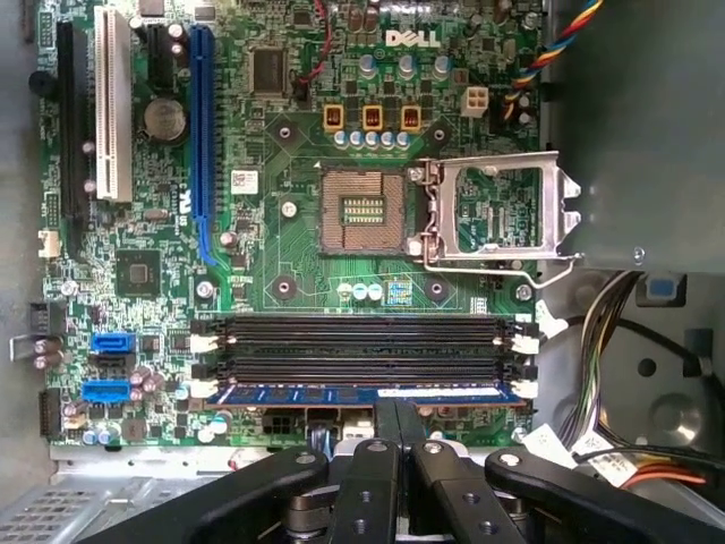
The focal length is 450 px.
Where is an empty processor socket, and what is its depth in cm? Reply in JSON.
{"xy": [364, 212], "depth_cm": 21.9}
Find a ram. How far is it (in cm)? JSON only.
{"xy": [364, 393], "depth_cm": 20.2}
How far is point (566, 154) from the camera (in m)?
0.209
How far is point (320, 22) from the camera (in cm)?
21.5
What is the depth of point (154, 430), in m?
0.224
